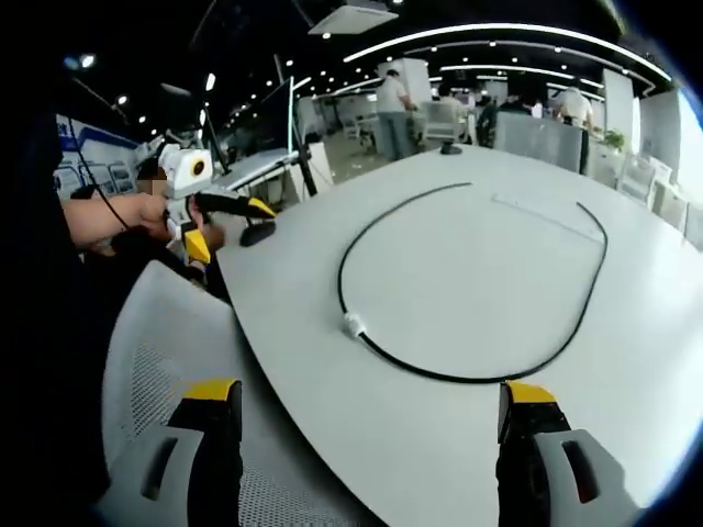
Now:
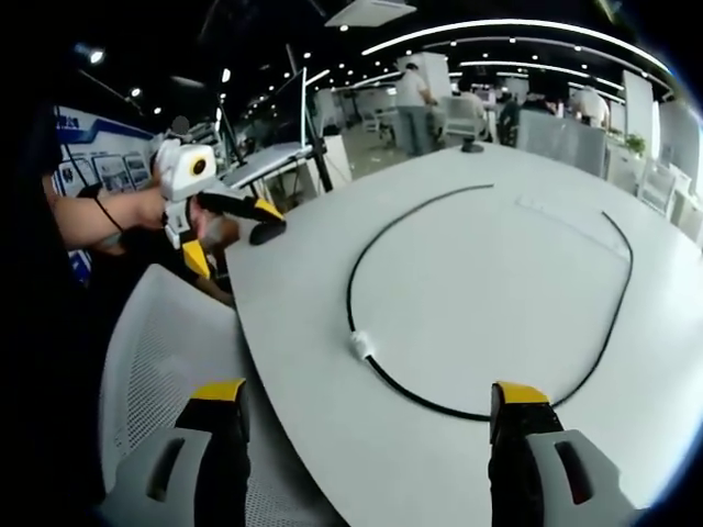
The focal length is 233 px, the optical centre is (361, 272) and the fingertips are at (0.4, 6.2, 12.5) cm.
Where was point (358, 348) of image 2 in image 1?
[351, 327]
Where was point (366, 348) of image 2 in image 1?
[358, 326]
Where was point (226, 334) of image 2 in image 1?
[223, 327]
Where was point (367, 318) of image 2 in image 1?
[358, 303]
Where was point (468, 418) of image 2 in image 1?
[454, 382]
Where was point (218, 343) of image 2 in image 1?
[215, 336]
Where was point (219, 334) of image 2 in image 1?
[216, 328]
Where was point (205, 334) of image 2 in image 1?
[203, 328]
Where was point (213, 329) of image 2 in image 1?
[210, 324]
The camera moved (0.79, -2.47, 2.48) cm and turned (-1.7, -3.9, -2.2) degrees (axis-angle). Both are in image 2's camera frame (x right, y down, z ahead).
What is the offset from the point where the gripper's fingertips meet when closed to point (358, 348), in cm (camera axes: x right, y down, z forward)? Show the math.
In image 1: (351, 327)
Lens distortion: too large to triangulate
Estimated depth: about 23.8 cm
Right of the camera: about -0.3 cm
Down from the camera: about 8.1 cm
Offset = (right, down, depth) - fingertips = (-0.3, 8.1, 23.8) - (0.4, 6.2, 12.5) = (-0.7, 1.9, 11.3) cm
Would closing now pinch that exact spot? no
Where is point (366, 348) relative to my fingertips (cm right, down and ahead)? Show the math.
In image 1: (358, 326)
Lens distortion: too large to triangulate
Estimated depth: about 23.8 cm
Right of the camera: about 0.5 cm
Down from the camera: about 8.0 cm
Offset = (right, down, depth) - fingertips = (0.5, 8.0, 23.8) - (0.4, 6.2, 12.5) = (0.1, 1.8, 11.3) cm
Would closing now pinch that exact spot? no
